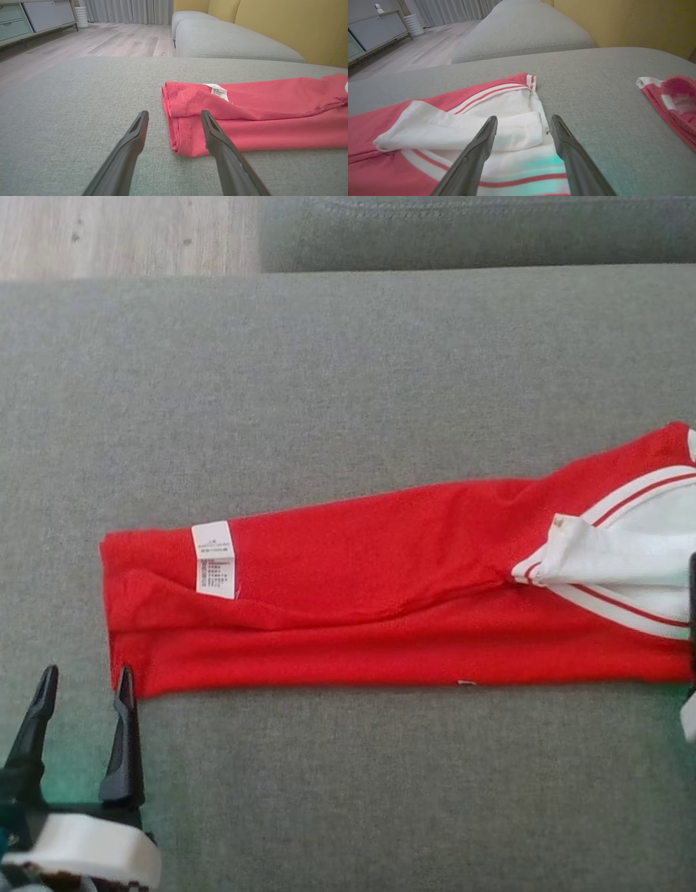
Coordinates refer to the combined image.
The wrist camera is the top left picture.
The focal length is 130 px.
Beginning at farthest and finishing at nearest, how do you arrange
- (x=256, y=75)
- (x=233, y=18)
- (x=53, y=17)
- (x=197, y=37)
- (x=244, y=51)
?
(x=53, y=17) > (x=233, y=18) > (x=197, y=37) > (x=244, y=51) > (x=256, y=75)

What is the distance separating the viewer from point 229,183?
63mm

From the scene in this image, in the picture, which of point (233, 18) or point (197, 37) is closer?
point (197, 37)

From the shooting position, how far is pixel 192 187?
0.121 meters

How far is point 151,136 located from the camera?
0.157 metres

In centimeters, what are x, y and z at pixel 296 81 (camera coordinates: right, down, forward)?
(21.9, -4.0, 22.9)

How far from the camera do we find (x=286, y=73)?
0.976 ft

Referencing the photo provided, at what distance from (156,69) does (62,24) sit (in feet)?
8.256

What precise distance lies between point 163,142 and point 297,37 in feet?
3.084

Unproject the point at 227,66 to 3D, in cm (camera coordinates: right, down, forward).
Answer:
(12.6, -8.9, 31.6)

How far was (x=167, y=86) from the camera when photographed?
7.74 inches

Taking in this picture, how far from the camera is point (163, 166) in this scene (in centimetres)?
13.3

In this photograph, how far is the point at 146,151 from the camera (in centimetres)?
14.4

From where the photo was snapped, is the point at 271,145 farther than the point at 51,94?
No

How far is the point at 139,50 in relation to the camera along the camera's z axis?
1.533 meters

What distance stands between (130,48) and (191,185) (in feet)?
5.723

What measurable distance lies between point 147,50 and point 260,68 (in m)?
1.444
